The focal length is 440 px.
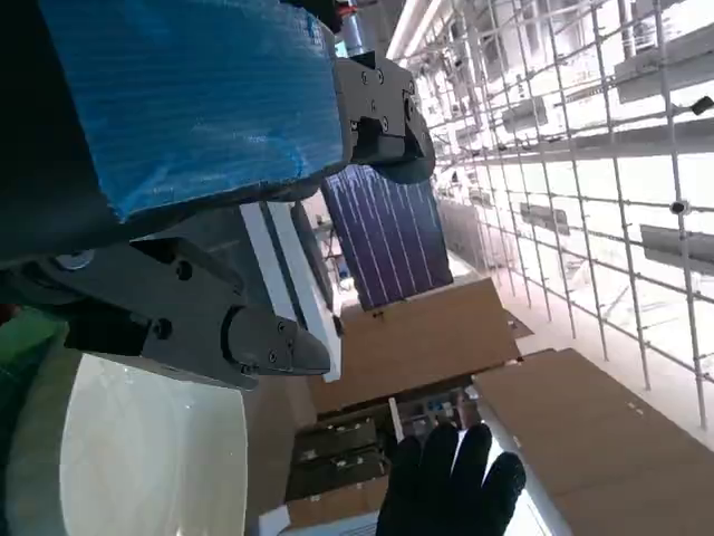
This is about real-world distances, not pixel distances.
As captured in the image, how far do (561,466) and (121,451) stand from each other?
2599mm

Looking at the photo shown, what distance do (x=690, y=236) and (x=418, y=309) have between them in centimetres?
252.4

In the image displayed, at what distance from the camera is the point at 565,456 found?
2.442 meters

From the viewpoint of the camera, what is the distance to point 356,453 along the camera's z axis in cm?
292.3

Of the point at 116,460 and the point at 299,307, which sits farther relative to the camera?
the point at 299,307

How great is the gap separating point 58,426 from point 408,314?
4.532 meters

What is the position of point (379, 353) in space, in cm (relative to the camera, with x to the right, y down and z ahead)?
(25.0, 84.4, 448.1)

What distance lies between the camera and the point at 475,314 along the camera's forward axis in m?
4.535

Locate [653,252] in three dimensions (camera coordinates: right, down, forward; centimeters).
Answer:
(206.3, -12.4, 300.3)

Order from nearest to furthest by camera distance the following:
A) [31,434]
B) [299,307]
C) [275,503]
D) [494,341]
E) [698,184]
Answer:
[31,434] < [275,503] < [299,307] < [698,184] < [494,341]

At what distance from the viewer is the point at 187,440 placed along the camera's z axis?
1.411 ft

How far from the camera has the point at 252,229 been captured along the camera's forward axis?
4.580 feet

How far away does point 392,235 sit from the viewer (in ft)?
5.524

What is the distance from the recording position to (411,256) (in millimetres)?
1702

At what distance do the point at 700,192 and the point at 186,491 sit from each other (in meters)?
3.104

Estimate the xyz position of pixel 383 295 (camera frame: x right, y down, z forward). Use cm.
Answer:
(10.8, 9.6, 171.0)

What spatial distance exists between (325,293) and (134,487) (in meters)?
1.325

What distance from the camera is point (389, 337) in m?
4.563

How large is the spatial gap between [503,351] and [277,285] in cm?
336.8

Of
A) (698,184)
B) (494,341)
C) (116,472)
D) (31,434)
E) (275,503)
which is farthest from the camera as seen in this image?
(494,341)

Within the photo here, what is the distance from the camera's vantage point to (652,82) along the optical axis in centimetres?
252.6

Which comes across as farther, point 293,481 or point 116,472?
point 293,481

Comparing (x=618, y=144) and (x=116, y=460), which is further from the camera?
(x=618, y=144)
